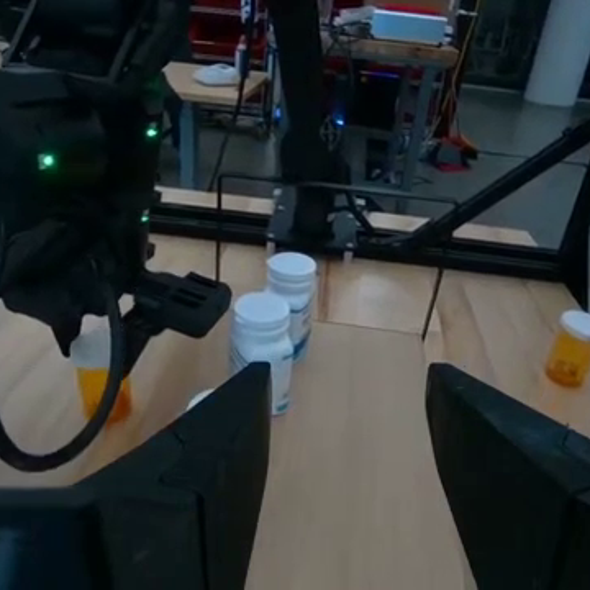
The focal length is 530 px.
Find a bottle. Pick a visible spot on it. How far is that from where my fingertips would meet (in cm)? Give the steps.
Where the fingertips would meet: pixel (359, 392), depth ≈ 11.0 cm
Bottle: pixel (261, 343), depth ≈ 35.9 cm
Ahead = object depth - fingertip depth = 35.9 - 11.0 = 24.9 cm
Right of the fingertips ≈ -4.3 cm
Down from the fingertips ≈ 1.0 cm
Straight-line distance = √(ahead² + right² + down²) = √(24.9² + (-4.3)² + 1.0²) = 25.3 cm
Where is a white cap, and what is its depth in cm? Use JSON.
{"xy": [580, 325], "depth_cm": 51.5}
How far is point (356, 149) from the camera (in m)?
3.133
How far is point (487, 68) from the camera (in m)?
5.481
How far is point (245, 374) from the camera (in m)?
0.098
